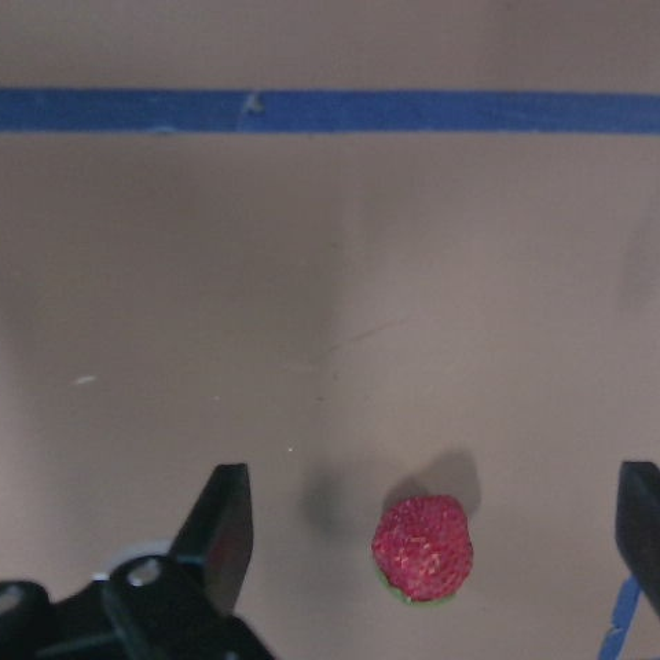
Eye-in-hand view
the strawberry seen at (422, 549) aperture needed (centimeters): 2.9
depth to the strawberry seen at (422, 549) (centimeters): 19.1
